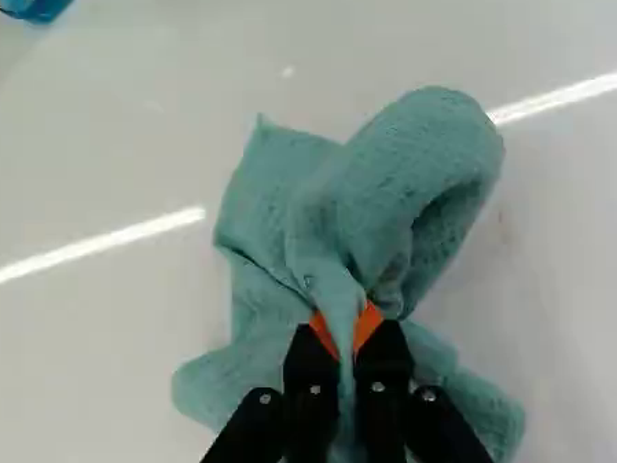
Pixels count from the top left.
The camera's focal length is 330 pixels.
### I need the actual distance from the table at column 98, row 370 to point column 565, row 125, not the on-screen one. (in inches) Roughly is fine. Write numbers in words.
Fourteen inches

### Which one is more in the foreground, point column 616, row 246 or the table at column 98, row 370?
Point column 616, row 246

### What's the depth of point column 135, row 342 in this frame? (in inches) Roughly is fine. Write numbers in words.
Ten inches

### Point column 536, row 2 or point column 43, row 227: which one is farther away from the camera?
Point column 43, row 227

